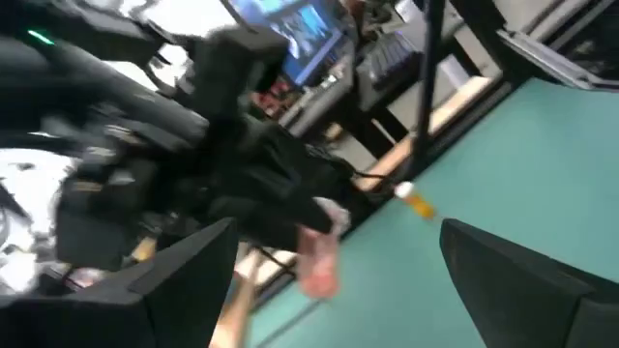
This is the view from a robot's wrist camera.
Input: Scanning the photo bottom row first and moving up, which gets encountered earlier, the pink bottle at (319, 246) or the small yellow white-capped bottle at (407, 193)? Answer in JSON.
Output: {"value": "the pink bottle"}
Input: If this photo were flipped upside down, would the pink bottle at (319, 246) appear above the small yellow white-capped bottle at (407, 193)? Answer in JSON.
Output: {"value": "yes"}
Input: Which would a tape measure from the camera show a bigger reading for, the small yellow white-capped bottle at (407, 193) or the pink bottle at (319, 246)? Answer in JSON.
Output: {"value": "the small yellow white-capped bottle"}
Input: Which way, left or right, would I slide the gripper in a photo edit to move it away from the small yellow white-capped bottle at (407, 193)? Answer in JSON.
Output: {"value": "left"}
